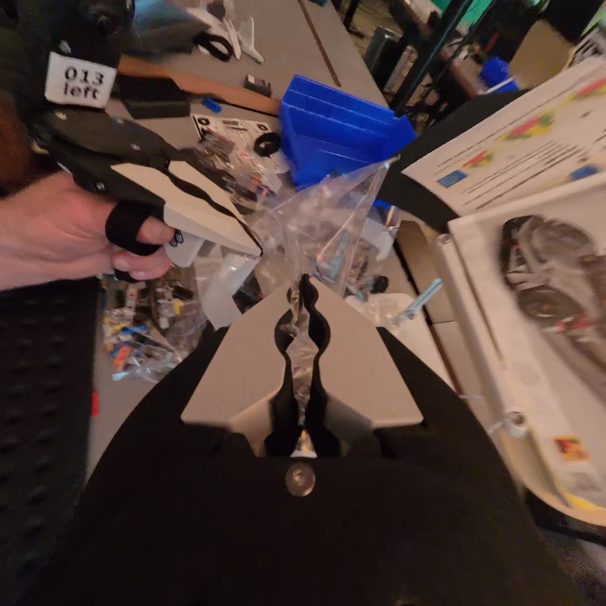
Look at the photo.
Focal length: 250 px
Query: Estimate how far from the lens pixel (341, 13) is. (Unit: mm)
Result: About 3302 millimetres.
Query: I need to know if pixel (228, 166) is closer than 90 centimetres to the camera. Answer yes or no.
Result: Yes
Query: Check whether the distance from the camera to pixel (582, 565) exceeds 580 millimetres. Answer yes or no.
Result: No
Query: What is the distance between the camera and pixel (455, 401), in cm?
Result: Pixel (455, 401) sits about 6.9 centimetres away.
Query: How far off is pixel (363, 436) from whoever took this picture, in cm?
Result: Close to 6.2 centimetres.
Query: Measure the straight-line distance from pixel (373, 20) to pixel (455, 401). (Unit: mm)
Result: About 5588 millimetres.
